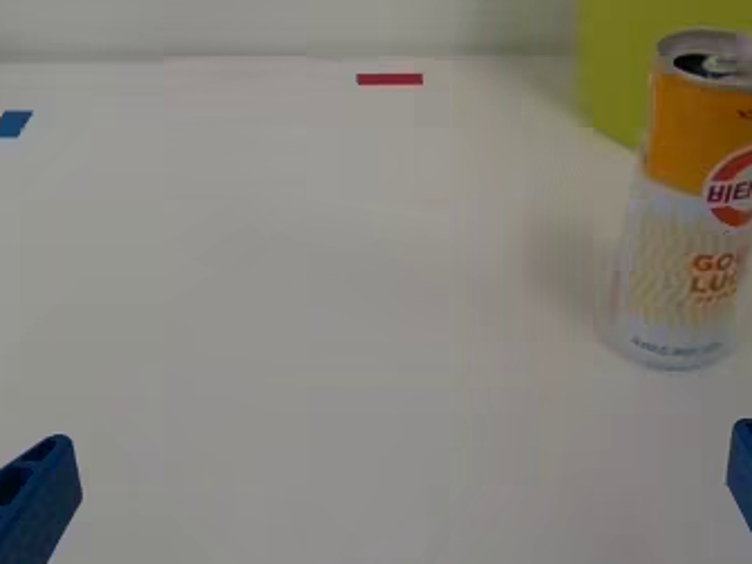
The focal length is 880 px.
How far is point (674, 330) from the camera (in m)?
0.358
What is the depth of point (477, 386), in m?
0.360
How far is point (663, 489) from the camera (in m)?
0.314
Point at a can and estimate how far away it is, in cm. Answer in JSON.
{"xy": [706, 162], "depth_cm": 31.6}
